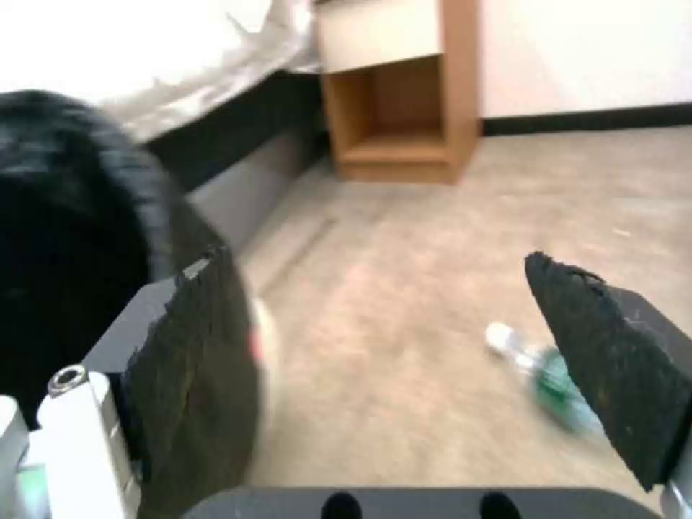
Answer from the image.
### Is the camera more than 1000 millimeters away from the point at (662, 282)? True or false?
False.

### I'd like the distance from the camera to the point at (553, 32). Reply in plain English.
About 1005 millimeters from the camera.

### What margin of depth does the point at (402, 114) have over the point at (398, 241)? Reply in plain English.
Close to 469 millimeters.

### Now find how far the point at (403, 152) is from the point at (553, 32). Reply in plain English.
It comes to 493 millimeters.

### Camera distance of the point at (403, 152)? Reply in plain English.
I'd say 1094 millimeters.

